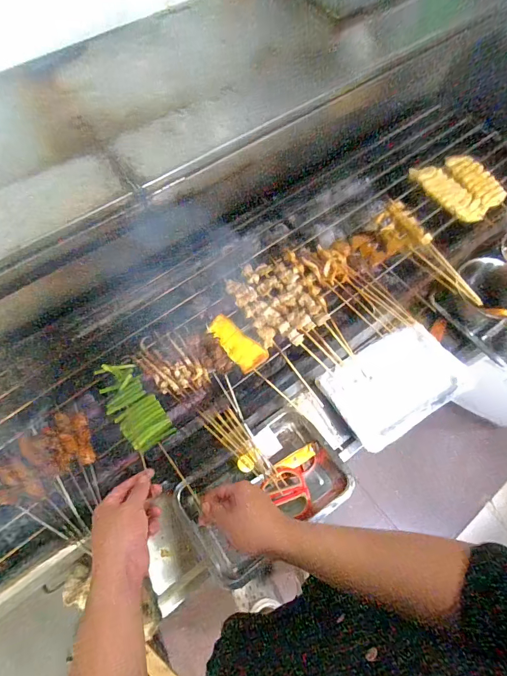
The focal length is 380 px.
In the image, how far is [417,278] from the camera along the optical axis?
0.763m

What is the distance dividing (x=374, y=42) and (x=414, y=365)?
712 millimetres

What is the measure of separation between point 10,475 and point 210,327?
0.374 metres

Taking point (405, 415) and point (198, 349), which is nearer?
point (198, 349)

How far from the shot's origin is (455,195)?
797 mm

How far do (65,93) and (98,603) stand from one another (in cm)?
76.6

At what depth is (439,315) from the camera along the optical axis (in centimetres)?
93.0

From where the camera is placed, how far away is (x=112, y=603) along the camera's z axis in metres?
0.412

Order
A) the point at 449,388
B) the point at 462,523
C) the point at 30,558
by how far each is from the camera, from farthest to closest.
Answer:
the point at 462,523 > the point at 449,388 > the point at 30,558

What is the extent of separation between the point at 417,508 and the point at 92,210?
183.1cm

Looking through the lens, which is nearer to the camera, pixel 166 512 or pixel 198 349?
pixel 198 349

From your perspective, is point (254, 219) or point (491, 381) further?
point (491, 381)

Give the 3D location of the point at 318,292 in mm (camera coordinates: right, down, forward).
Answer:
(121, -84, 701)

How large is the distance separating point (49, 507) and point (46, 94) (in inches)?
26.17

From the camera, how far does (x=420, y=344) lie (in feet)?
2.890

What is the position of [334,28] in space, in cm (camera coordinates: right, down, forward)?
(16.7, -63.5, 79.4)

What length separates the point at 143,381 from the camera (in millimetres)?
624

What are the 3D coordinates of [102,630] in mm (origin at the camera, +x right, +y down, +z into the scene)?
(-160, 310, 396)

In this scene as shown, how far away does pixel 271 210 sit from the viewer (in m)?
0.854

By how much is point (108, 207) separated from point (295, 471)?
1.893 feet

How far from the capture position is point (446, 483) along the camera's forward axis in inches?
67.70

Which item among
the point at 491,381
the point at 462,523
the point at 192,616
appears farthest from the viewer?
the point at 462,523

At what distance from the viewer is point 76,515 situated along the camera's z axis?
555 millimetres
